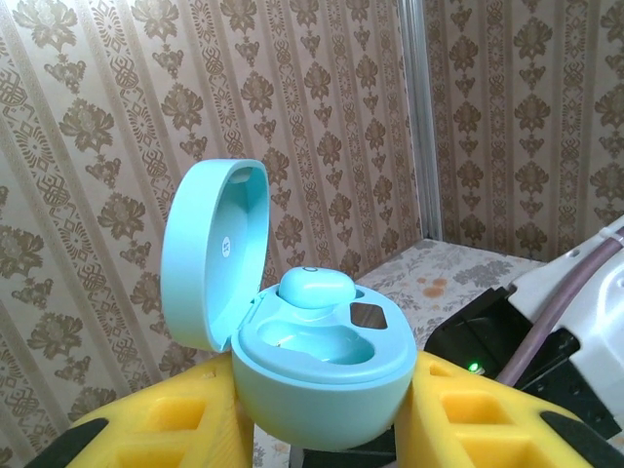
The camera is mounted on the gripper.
Distance (the charging case at x=322, y=375, the seated earbud at x=315, y=286) ... 0.034 m
the charging case at x=322, y=375 camera range ... 0.065 m
camera range to the seated earbud at x=315, y=286 ... 0.097 m
